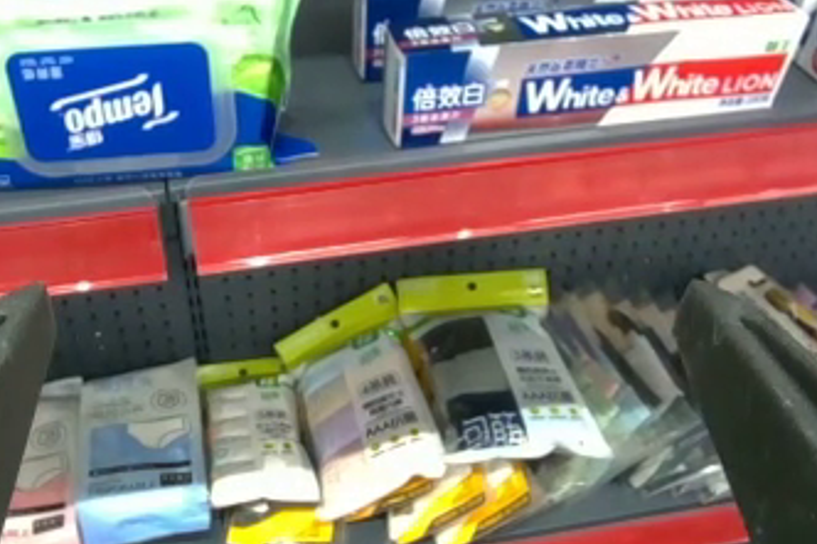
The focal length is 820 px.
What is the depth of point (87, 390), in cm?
82.6
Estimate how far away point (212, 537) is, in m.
0.755
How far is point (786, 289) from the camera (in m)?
0.949
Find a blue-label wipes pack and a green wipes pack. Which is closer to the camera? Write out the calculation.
Blue-label wipes pack: at (143, 464), depth ≈ 76.6 cm
Green wipes pack: at (111, 72), depth ≈ 39.2 cm
Compare the depths: 39.2 < 76.6
Closer to the camera: green wipes pack
